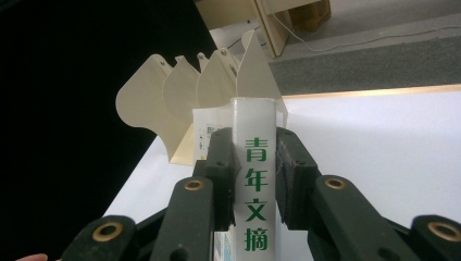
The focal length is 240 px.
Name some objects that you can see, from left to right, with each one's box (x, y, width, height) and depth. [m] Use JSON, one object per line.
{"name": "beige bookend", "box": [115, 54, 77, 110], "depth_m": 0.436}
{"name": "beige bookend", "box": [163, 57, 37, 108], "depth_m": 0.419}
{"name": "beige bookend", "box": [197, 48, 43, 60], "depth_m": 0.384}
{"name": "beige bookend", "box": [236, 30, 52, 97], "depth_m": 0.316}

